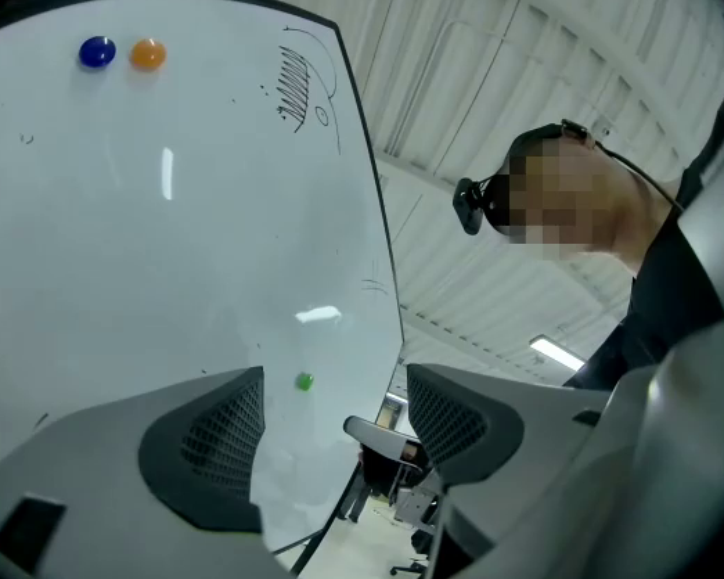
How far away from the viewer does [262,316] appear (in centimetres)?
23.8

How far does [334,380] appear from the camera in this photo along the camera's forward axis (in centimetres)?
43.7

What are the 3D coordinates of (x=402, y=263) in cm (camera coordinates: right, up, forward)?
(46.1, 28.9, 236.3)

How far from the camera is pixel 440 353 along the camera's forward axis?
3395mm

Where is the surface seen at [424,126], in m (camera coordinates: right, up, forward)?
(0.483, 1.172, 1.239)

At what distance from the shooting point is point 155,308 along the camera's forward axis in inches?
4.97

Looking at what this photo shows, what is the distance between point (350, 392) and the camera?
535mm

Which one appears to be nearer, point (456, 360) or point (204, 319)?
point (204, 319)

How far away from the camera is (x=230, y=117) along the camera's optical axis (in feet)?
0.477

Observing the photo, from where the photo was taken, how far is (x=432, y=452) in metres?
0.079

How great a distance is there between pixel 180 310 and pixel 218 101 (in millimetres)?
207

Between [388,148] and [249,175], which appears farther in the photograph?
[388,148]

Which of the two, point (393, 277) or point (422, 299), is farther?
point (422, 299)

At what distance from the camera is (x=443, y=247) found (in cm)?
199.0

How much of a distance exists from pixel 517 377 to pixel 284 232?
4153 mm

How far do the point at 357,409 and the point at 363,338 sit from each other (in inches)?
9.79

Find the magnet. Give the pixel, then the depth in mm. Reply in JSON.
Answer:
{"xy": [305, 384], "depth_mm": 338}

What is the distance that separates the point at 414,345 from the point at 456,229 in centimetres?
229.4
